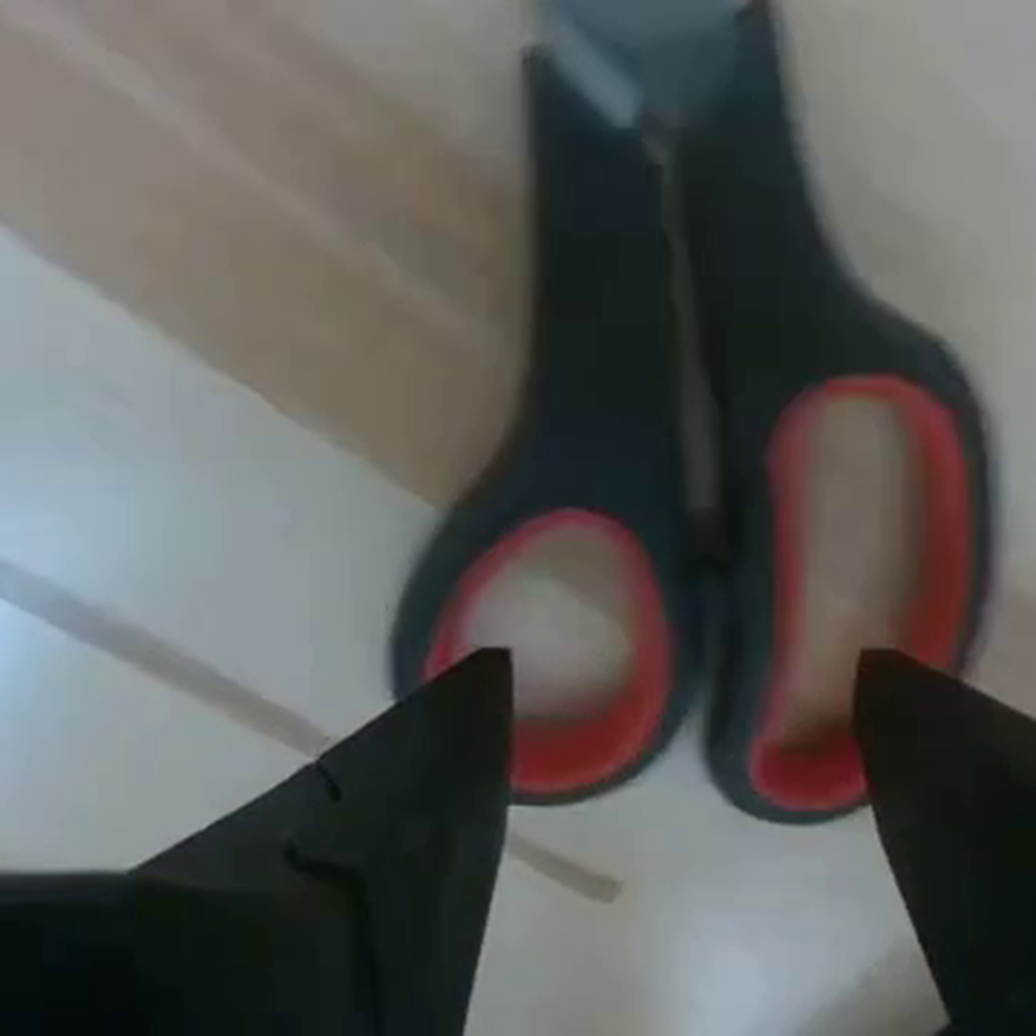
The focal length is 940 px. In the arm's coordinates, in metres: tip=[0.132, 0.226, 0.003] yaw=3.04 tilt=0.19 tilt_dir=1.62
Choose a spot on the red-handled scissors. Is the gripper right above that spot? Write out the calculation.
Red-handled scissors: pixel (683, 579)
Where the gripper would land: (676, 613)
Gap right in the picture: about 0.000 m
Gap up in the picture: about 0.005 m
Picture right, in the arm's axes = (cos(yaw), sin(yaw)) = (cos(3.04), sin(3.04)) = (-0.995, 0.101)
Picture up, in the arm's axes = (-sin(yaw), cos(yaw)) = (-0.101, -0.995)
Move = gap right * picture right + gap up * picture up = 0.000 * (-0.995, 0.101) + 0.005 * (-0.101, -0.995) = (-0.001, -0.005) m
New position = tip + move = (0.132, 0.226) + (-0.001, -0.005) = (0.131, 0.221) m
Distance to move = sqrt((-0.001)^2 + (-0.005)^2) = 0.005 m
Lined up (within 0.02 m)? 0.005 < 0.02, so yes
